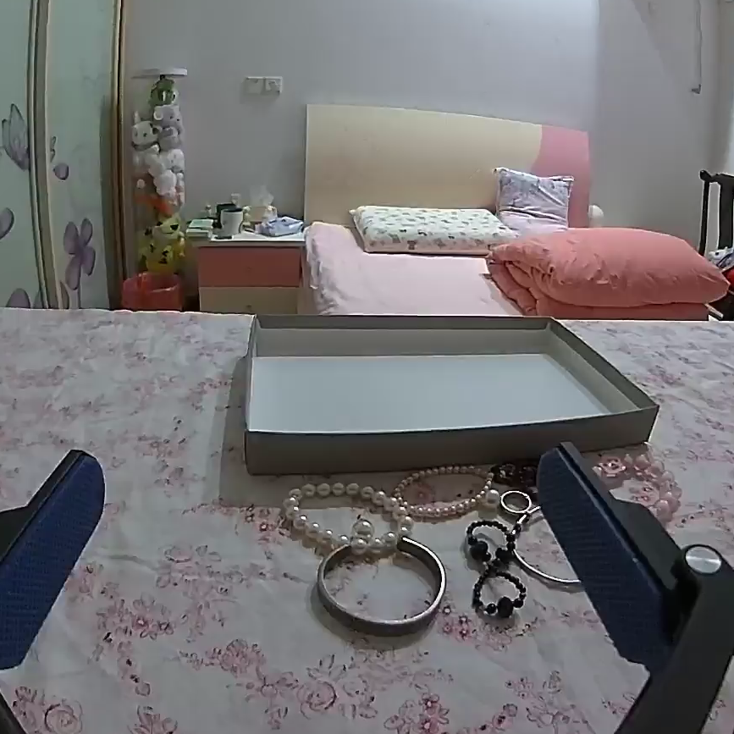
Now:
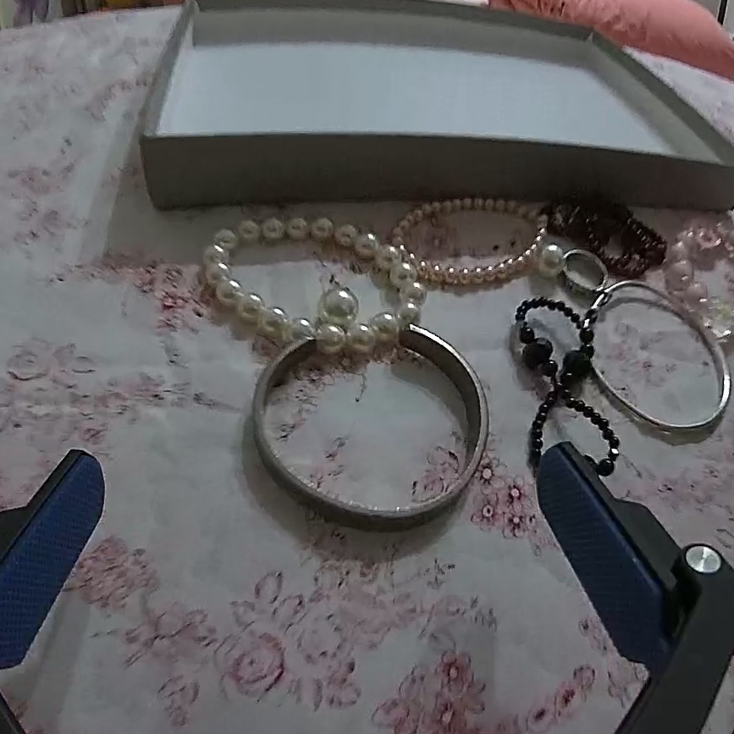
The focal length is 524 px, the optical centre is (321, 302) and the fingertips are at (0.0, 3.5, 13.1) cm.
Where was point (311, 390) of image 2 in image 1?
[347, 572]
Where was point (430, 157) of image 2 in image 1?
[416, 445]
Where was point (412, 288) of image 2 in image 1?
[405, 520]
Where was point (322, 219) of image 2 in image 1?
[353, 483]
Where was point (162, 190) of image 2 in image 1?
[255, 464]
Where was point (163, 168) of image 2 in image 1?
[257, 451]
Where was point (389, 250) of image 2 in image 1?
[392, 500]
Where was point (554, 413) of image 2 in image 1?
[488, 580]
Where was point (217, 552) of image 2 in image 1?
[299, 647]
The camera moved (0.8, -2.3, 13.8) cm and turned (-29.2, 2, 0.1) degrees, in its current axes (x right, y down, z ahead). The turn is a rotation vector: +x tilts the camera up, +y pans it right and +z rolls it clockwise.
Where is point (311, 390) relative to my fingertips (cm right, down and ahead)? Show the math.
Same point in image 1: (347, 572)
Lens distortion: too large to triangulate
Estimated depth ≈ 15.4 cm
Right of the camera = (x - centre x) × depth / focal length = (311 - 321) × 15.4 / 524 = -0.3 cm
Down from the camera = (y - centre y) × depth / focal length = (390 - 302) × 15.4 / 524 = 2.6 cm
From the fingertips = (right, down, depth) - fingertips = (-0.3, 2.6, 15.4) - (0.0, 3.5, 13.1) = (-0.3, -0.9, 2.3) cm
Between the fingers? no
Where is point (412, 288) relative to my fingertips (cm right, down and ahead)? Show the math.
Same point in image 1: (405, 520)
Lens distortion: too large to triangulate
Estimated depth ≈ 17.5 cm
Right of the camera = (x - centre x) × depth / focal length = (412 - 321) × 17.5 / 524 = 3.0 cm
Down from the camera = (y - centre y) × depth / focal length = (288 - 302) × 17.5 / 524 = -0.5 cm
From the fingertips = (right, down, depth) - fingertips = (3.0, -0.5, 17.5) - (0.0, 3.5, 13.1) = (3.0, -4.0, 4.4) cm
Between the fingers? no
